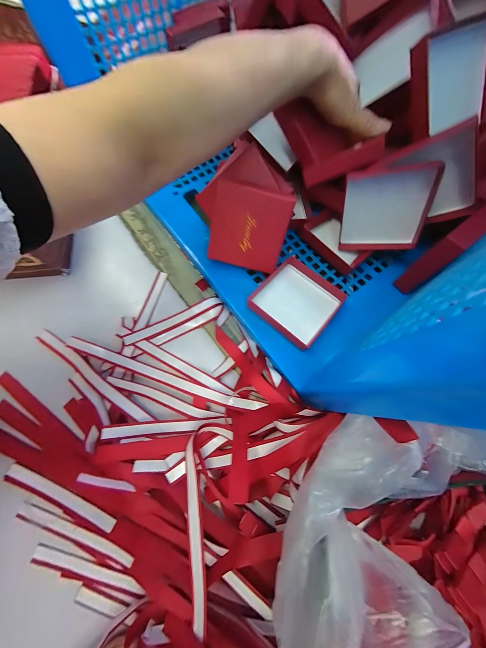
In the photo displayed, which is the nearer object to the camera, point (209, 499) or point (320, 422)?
point (320, 422)

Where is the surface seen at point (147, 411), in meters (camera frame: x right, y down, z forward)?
(-0.113, 0.102, 0.259)

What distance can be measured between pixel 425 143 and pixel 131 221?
379 millimetres

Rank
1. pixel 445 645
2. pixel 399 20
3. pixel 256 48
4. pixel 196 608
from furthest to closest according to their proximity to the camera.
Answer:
pixel 399 20, pixel 196 608, pixel 256 48, pixel 445 645

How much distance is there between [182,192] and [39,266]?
22.0 cm

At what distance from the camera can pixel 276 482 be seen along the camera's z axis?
0.211m

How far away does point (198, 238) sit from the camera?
1.040 feet

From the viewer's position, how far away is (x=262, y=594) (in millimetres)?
199

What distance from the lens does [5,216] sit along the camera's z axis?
4.68 inches

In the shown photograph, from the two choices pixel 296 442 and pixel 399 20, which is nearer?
pixel 296 442

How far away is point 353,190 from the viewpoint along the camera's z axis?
10.63 inches

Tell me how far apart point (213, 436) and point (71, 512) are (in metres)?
0.165

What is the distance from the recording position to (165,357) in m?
0.280

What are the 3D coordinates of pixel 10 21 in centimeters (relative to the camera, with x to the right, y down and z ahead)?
(-44.0, -57.1, 41.7)

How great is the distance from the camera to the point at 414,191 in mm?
252

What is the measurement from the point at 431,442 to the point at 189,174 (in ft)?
1.437

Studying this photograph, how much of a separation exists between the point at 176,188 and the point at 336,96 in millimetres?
231

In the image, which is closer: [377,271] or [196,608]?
[196,608]

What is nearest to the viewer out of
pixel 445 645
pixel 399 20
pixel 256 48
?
pixel 445 645

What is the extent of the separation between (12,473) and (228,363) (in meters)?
0.258

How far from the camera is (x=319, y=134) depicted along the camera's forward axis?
0.264m

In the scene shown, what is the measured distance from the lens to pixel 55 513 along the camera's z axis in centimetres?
23.3

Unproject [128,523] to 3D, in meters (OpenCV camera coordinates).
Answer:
(-0.118, 0.205, 0.226)
